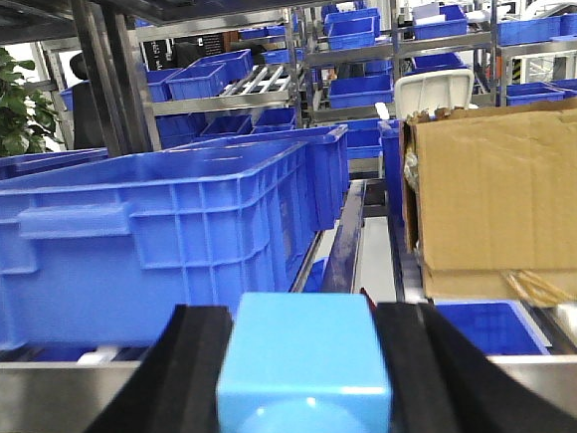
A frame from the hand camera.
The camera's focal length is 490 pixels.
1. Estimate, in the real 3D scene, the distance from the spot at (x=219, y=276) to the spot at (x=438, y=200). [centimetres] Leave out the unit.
24.0
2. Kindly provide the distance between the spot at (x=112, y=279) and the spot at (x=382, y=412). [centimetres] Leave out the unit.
42.5
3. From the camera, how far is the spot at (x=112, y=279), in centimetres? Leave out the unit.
46.9
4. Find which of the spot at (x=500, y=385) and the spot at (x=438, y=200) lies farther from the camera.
spot at (x=438, y=200)
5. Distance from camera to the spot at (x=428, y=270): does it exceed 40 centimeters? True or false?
True.
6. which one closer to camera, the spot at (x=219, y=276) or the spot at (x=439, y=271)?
spot at (x=219, y=276)
